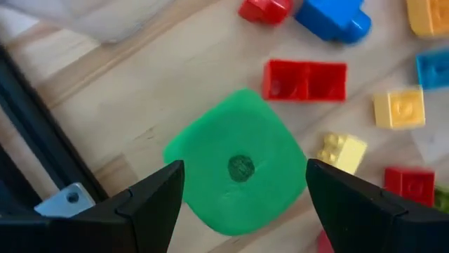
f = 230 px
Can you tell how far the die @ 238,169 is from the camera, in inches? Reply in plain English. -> About 5 inches.
